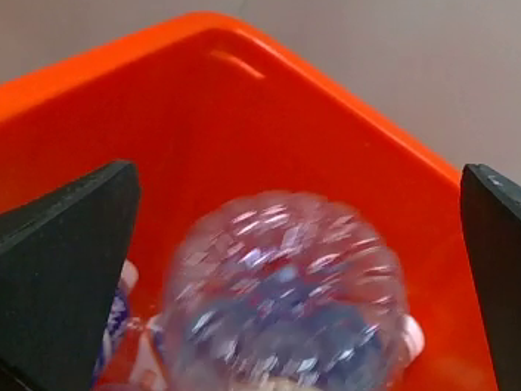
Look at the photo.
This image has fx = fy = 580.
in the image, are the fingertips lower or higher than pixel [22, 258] higher
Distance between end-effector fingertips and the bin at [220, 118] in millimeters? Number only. 296
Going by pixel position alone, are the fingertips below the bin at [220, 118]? yes
